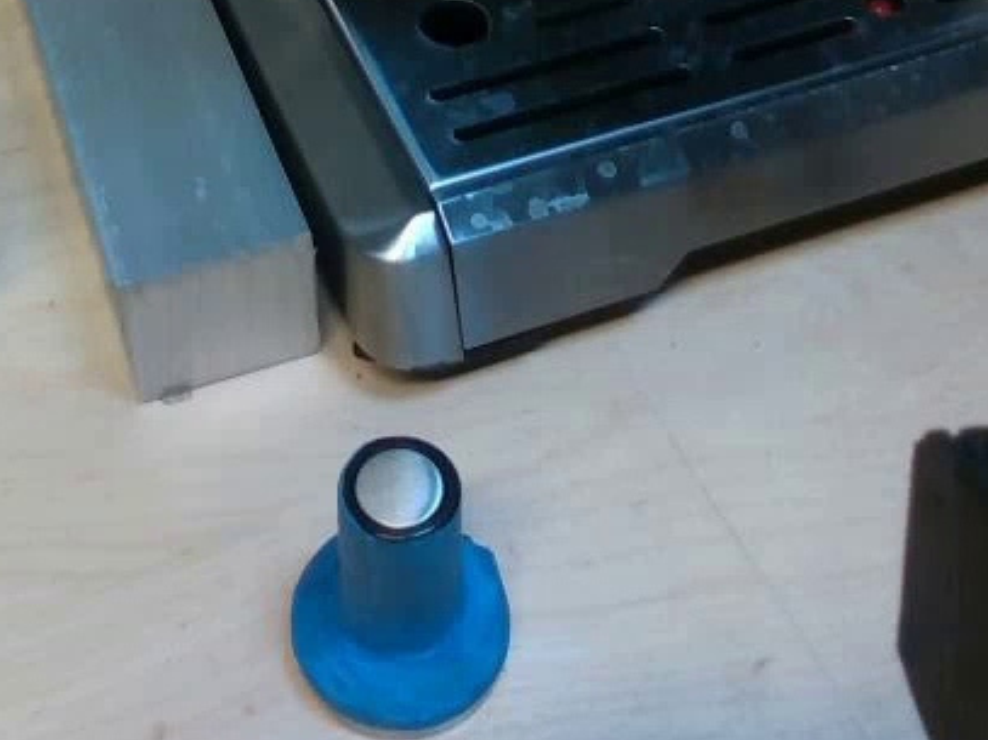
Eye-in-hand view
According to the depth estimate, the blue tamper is 31 centimeters from the camera.
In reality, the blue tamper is 5 centimeters wide.
